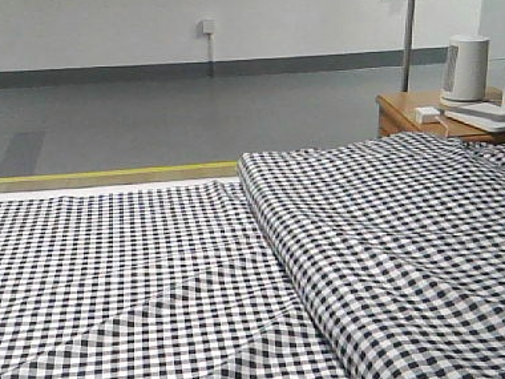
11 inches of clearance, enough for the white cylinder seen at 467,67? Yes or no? yes
